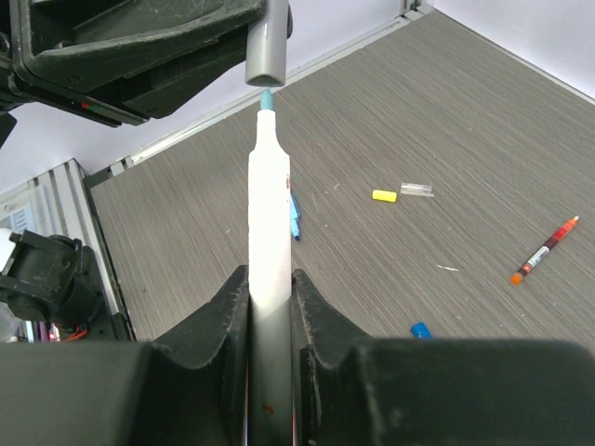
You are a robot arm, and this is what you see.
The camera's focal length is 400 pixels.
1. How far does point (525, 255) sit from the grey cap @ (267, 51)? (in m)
0.46
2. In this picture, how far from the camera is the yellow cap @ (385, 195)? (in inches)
22
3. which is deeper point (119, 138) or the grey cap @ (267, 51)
point (119, 138)
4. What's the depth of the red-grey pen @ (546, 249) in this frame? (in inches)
19
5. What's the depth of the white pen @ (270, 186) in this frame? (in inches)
4
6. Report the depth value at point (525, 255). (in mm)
481
